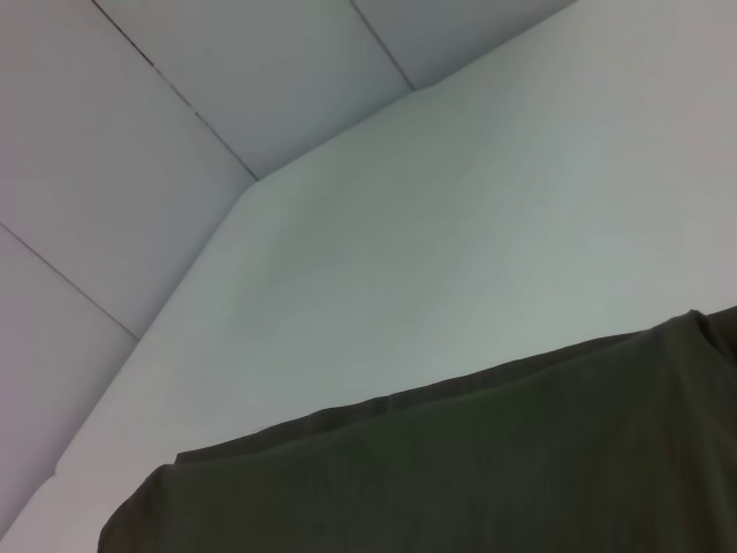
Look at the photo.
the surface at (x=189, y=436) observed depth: 67cm
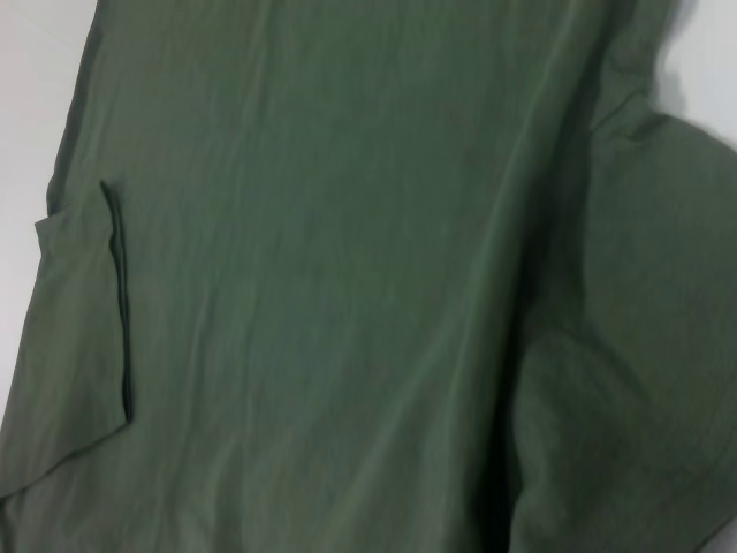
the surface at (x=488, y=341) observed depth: 25cm
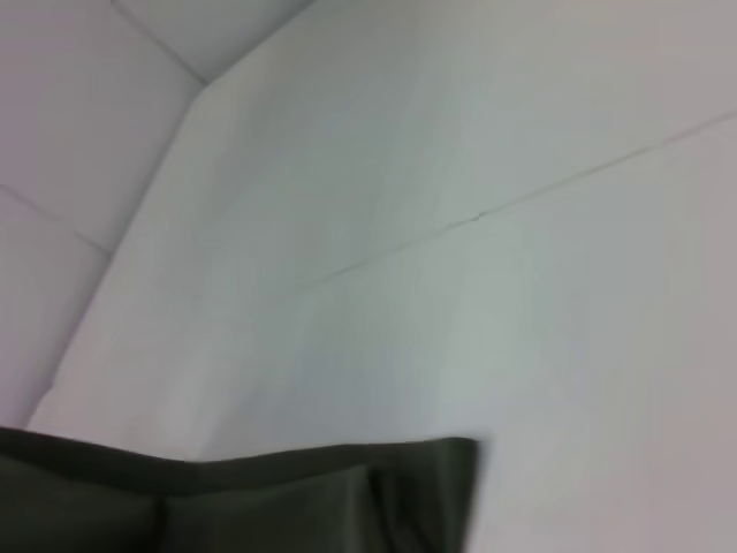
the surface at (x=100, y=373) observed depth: 81cm
